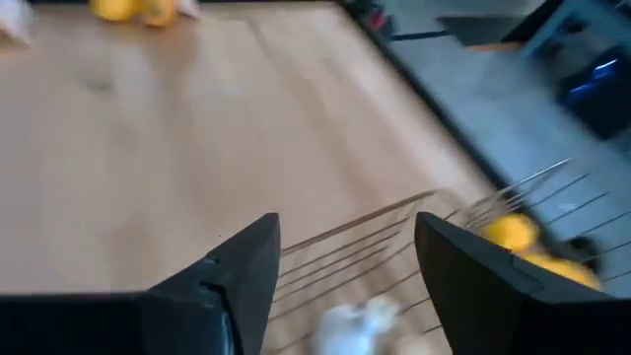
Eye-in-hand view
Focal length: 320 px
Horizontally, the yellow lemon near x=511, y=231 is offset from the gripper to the right.
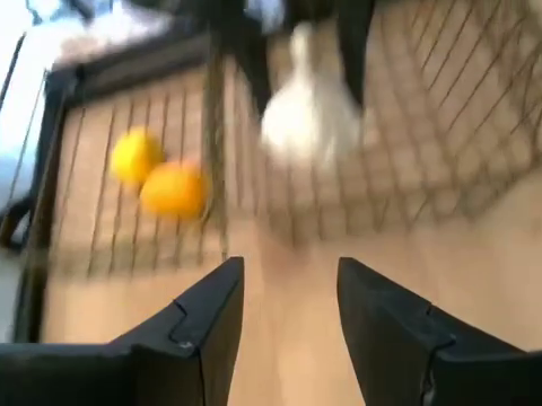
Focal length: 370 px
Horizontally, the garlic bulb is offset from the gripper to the right.
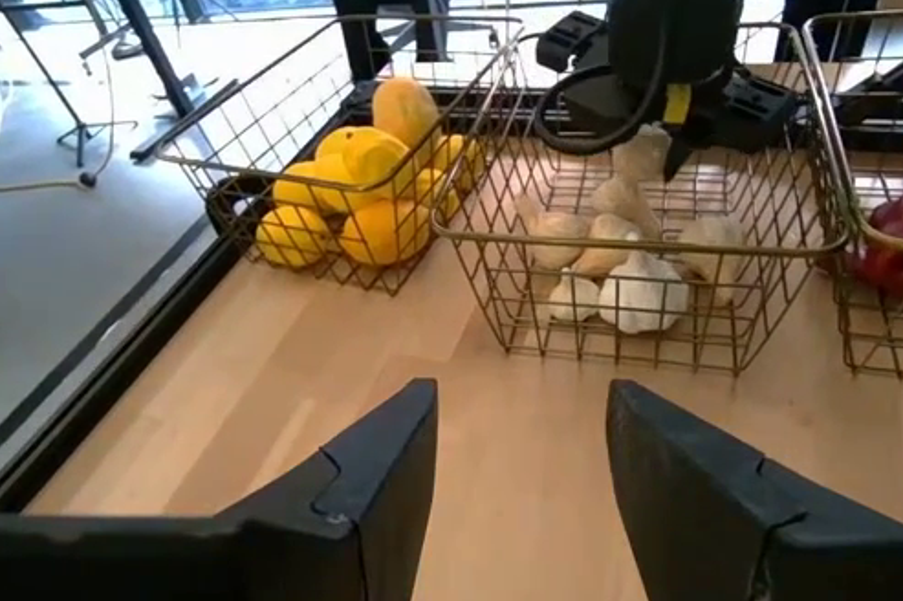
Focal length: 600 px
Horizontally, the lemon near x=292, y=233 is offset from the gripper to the left.
